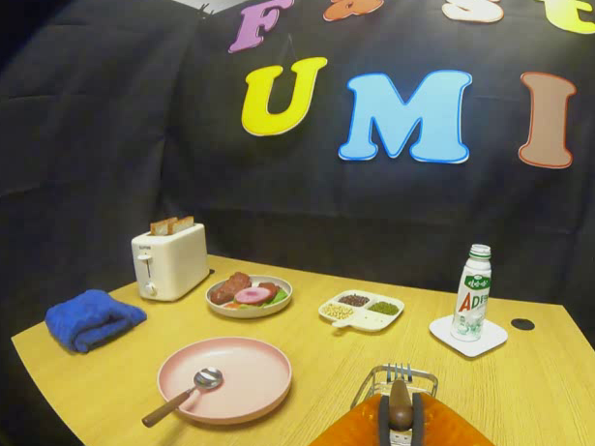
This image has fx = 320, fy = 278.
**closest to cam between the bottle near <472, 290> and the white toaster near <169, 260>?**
The bottle

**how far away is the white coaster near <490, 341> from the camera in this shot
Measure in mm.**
About 441 millimetres

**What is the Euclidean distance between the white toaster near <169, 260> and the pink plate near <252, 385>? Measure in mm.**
About 415 millimetres

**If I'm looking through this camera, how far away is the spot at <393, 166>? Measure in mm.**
About 768 millimetres

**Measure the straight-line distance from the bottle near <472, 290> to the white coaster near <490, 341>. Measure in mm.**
About 127 millimetres

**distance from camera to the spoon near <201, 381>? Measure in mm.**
About 400 millimetres

